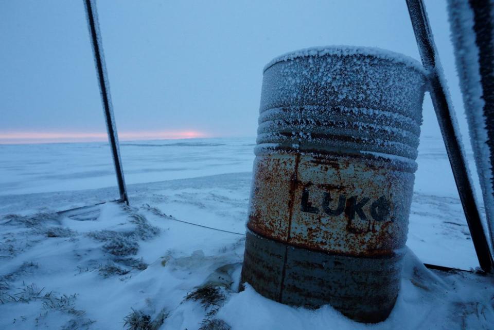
Going straight from the rusty metal barrel at pixel (334, 179) to point (277, 275) covers 39.0 cm.
Along the camera's viewing axis, the rusty metal barrel at pixel (334, 179) is 95.8 cm out.
Relative to the camera, point (277, 275) sits at a depth of 104.9 cm.
Point (401, 84) has a depth from the camera of 98.4 cm.
The actual distance between point (399, 164) and point (401, 84) is close to 26.2 cm.
The distance between the camera and point (345, 152) comes out to 95.6 cm.
The distance between the lens and point (399, 164) is 100.0 cm.
